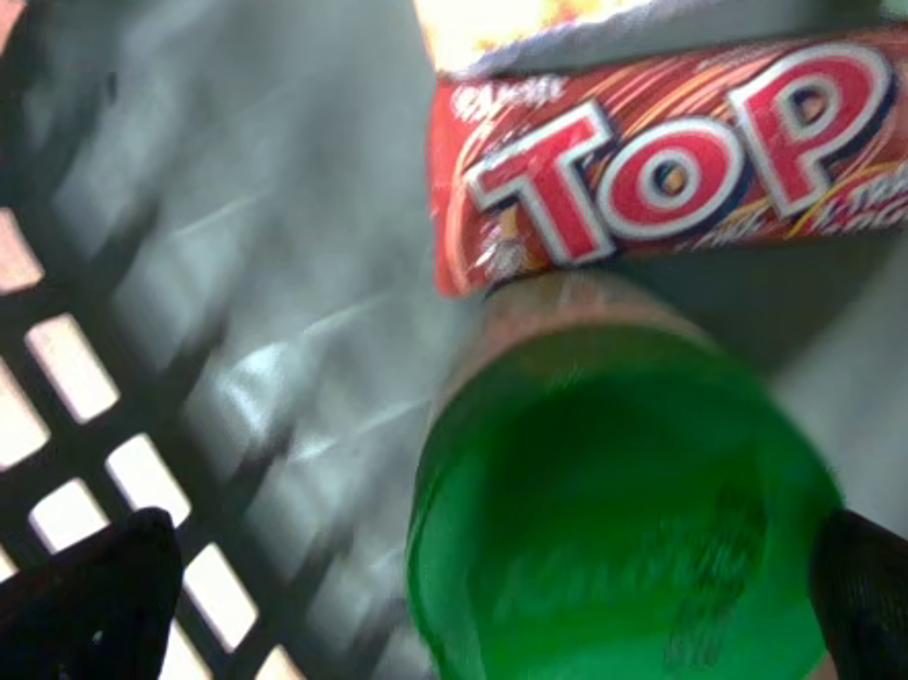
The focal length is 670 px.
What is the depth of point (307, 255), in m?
0.176
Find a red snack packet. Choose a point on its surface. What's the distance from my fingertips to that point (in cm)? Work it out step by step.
Where the fingertips would meet: at (483, 547), depth: about 9.5 cm
Red snack packet: at (761, 142), depth: about 14.4 cm
Ahead = object depth - fingertip depth = 14.4 - 9.5 = 4.9 cm
Right of the fingertips: about 5.9 cm
Down from the fingertips: about -7.0 cm
Total distance = sqrt(ahead^2 + right^2 + down^2) = sqrt(4.9^2 + 5.9^2 + (-7.0)^2) = 10.4 cm
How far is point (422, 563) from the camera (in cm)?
9.1
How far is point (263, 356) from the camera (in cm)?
18.4
